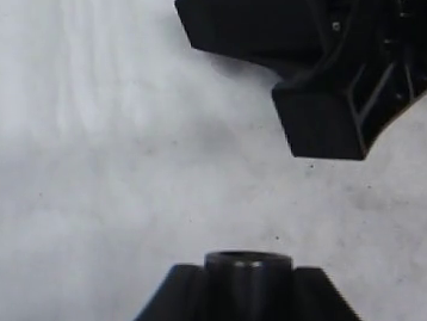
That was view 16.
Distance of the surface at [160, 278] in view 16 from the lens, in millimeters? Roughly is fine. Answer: That's 224 mm.
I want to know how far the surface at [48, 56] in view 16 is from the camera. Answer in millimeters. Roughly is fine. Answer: Depth: 221 mm.
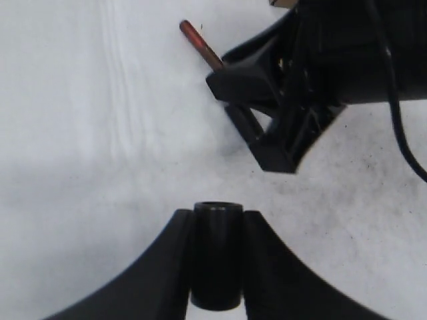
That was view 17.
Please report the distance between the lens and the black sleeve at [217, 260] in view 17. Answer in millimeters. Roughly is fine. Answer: The depth is 105 mm.
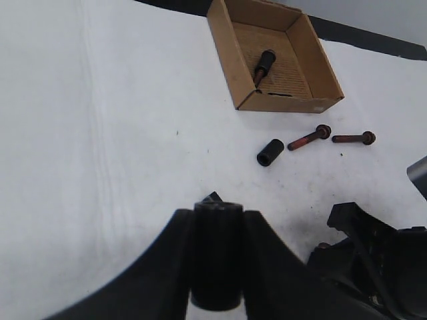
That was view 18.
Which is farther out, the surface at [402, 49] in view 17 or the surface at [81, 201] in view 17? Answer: The surface at [81, 201] in view 17, it's more distant.
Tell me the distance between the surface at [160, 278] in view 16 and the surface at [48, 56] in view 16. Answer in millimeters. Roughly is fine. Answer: Around 93 mm, point to point.
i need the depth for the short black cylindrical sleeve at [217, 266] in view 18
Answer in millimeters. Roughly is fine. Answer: 105 mm, roughly.
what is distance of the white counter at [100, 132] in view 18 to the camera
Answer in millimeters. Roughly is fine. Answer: It's 299 mm away.
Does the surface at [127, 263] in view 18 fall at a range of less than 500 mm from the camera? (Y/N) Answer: Y
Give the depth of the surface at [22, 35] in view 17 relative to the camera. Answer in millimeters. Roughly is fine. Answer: Its depth is about 216 mm.
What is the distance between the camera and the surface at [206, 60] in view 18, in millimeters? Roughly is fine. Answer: Somewhere near 410 mm.
